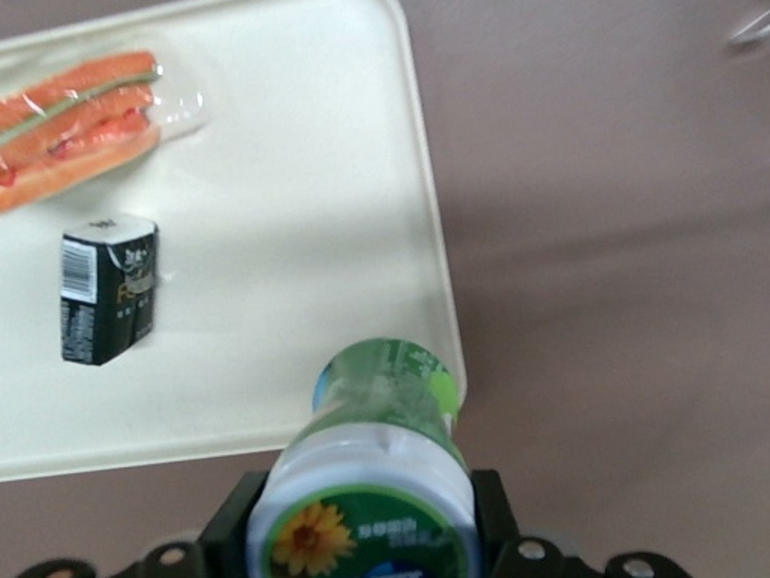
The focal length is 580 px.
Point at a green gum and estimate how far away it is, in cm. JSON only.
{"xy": [372, 511], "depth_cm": 12.2}
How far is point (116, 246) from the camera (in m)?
0.30
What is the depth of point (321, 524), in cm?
12.3
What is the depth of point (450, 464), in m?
0.13
